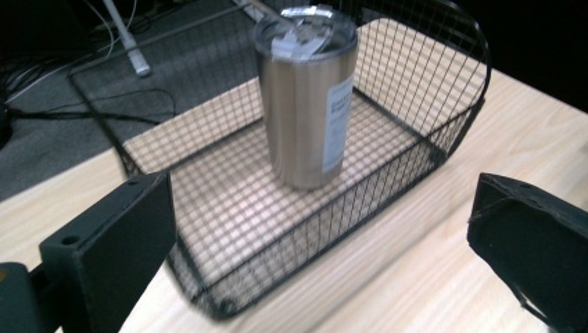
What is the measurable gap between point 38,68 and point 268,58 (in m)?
2.03

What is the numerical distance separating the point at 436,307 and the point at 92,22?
2.12 m

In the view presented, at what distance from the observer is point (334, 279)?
29.7 centimetres

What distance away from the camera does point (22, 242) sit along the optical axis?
1.105 ft

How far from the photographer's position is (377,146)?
0.40 metres

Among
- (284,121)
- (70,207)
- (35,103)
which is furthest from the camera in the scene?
(35,103)

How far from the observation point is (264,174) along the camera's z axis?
1.247 feet

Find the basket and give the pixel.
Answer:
[443,131]

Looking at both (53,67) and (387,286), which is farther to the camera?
(53,67)

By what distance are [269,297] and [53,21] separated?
1.77m

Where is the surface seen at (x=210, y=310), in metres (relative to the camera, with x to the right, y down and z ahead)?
(-0.072, 0.122, 0.256)

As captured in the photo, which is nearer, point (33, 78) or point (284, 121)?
point (284, 121)

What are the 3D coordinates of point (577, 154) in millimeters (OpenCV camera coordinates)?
(361, -15, 381)

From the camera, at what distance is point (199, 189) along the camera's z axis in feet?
1.21

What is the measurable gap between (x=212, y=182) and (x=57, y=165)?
1231mm

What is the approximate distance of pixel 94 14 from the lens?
1677 millimetres

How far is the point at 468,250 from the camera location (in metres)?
0.31

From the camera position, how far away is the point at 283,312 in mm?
281

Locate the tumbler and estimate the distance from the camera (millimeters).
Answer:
[307,97], 260 millimeters
